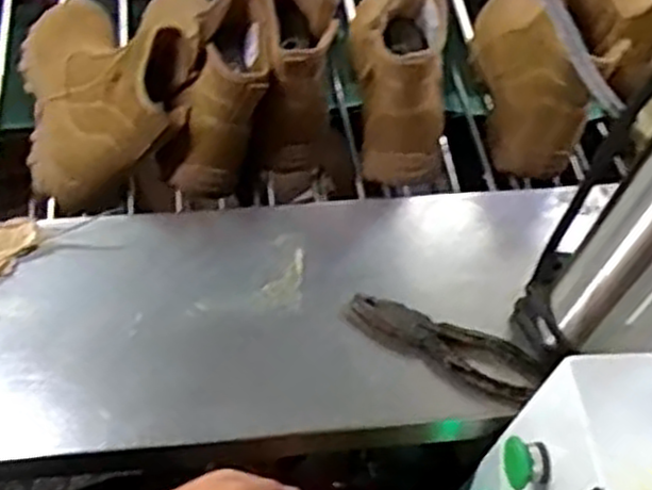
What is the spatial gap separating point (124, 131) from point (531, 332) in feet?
1.411

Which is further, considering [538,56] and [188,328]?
[538,56]

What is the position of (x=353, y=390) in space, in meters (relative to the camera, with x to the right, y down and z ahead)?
(0.024, 0.131, 0.731)

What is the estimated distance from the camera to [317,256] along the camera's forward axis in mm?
790

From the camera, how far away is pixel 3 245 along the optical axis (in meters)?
0.746

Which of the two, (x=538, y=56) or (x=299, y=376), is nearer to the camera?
(x=299, y=376)

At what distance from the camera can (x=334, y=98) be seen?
1.470 meters

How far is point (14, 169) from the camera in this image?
1395 millimetres

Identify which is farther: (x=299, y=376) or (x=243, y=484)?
(x=299, y=376)

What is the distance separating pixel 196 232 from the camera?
2.590ft

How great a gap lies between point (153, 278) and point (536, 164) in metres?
0.420

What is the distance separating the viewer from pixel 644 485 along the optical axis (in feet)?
1.750

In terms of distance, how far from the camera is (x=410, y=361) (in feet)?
2.430

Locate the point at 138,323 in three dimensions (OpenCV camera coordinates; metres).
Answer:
(-0.171, 0.071, 0.730)

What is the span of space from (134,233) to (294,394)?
220 mm

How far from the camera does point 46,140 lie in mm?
806

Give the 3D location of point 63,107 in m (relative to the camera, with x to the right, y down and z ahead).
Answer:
(-0.268, -0.140, 0.820)

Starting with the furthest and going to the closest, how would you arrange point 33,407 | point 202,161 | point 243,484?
point 202,161, point 33,407, point 243,484

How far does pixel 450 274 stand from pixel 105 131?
364 mm

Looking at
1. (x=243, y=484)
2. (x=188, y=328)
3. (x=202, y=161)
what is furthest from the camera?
(x=202, y=161)

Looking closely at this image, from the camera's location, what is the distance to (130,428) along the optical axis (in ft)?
2.208

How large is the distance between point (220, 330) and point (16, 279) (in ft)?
0.645

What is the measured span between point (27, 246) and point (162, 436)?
9.03 inches
